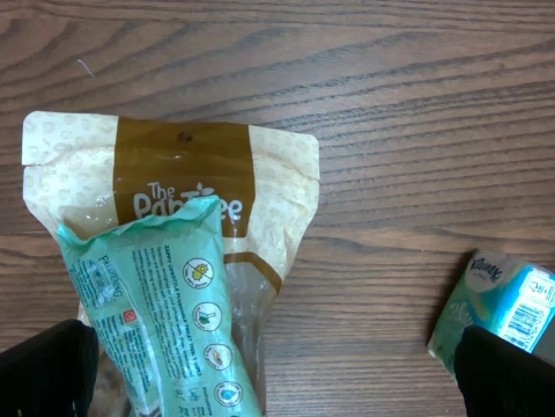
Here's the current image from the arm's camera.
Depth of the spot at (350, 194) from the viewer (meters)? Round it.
0.23 meters
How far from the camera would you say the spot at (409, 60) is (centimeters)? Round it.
23 centimeters
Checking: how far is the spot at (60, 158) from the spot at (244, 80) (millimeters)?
107 millimeters
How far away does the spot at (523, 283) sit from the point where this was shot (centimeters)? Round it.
19 centimeters
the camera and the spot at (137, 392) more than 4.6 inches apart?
yes
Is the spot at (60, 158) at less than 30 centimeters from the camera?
yes
